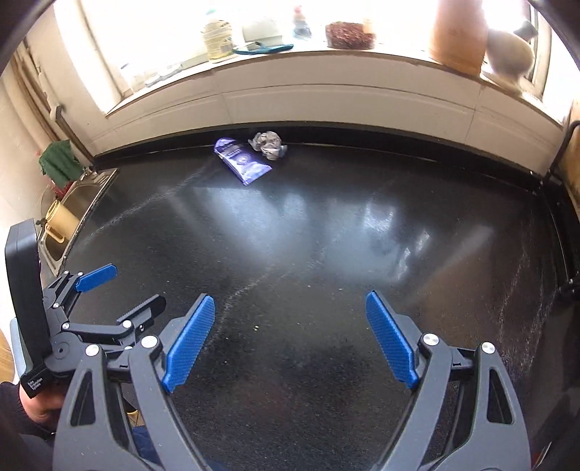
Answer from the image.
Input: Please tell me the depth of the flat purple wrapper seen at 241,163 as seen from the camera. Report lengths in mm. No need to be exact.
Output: About 369 millimeters
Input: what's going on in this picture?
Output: a gripper with blue-tipped fingers is held over a shiny dark speckled counter, with a purple packet and a crumpled greyish piece near the back edge and a windowsill of containers behind them.
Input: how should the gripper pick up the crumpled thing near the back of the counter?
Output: close gently around its sides from above, keeping clear of the packet next to it.
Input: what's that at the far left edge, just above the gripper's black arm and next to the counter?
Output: a metal sink
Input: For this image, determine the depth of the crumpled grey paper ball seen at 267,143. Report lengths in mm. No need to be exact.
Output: About 364 millimeters
